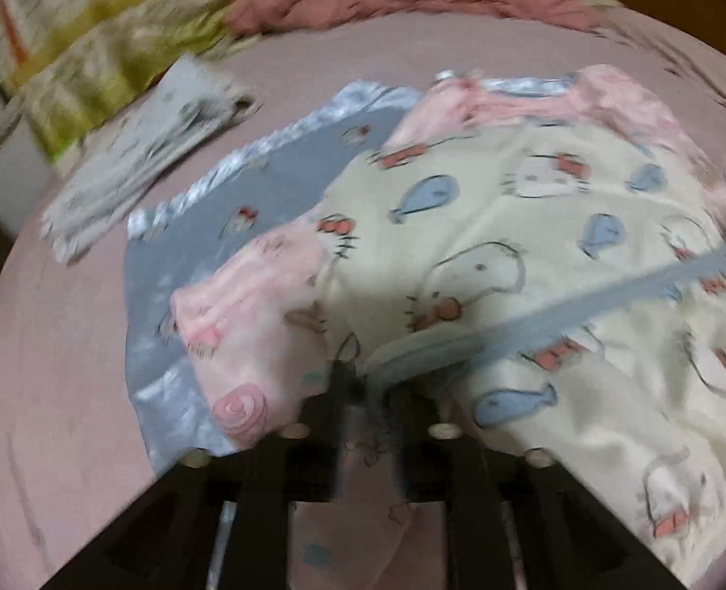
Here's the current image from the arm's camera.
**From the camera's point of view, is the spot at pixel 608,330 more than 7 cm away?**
yes

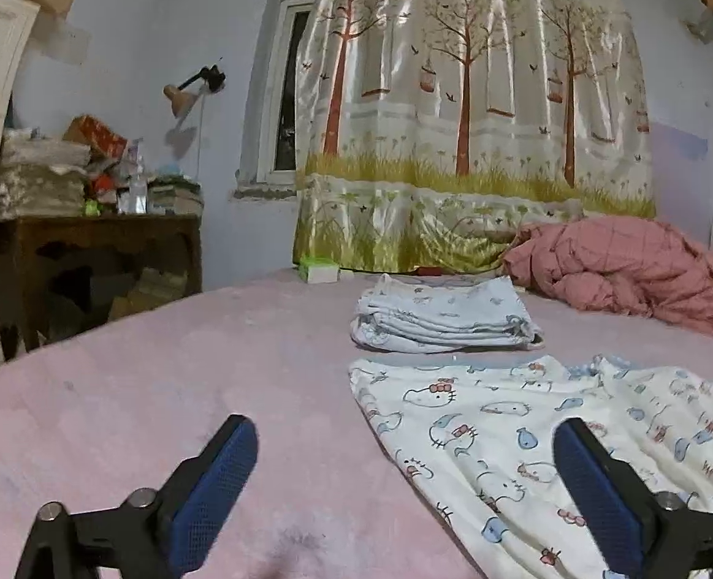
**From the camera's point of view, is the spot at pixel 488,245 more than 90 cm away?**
yes

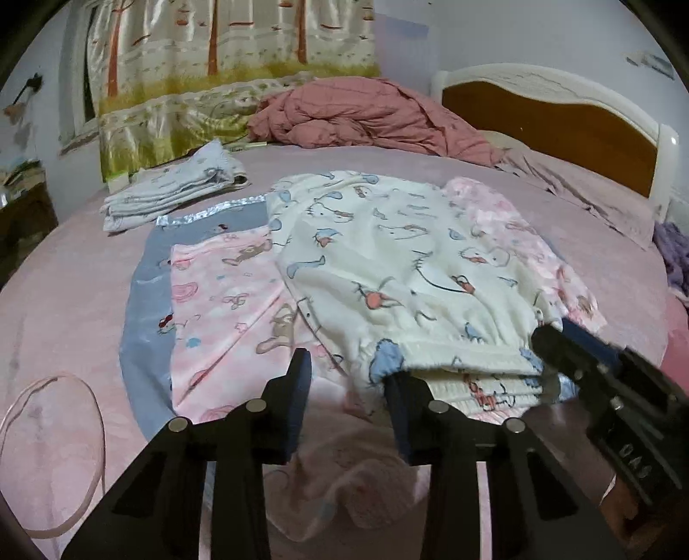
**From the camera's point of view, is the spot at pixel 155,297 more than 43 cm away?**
no

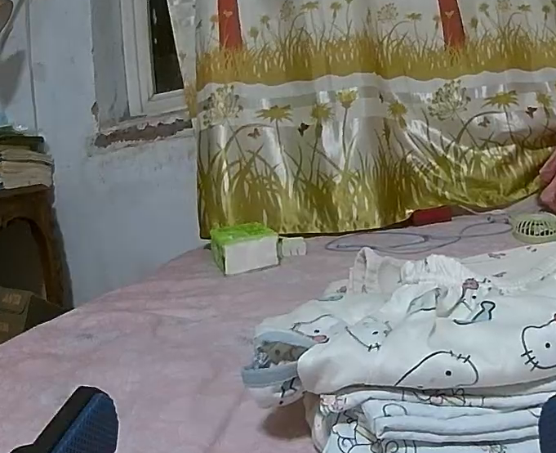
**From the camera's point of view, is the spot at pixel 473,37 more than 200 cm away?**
no

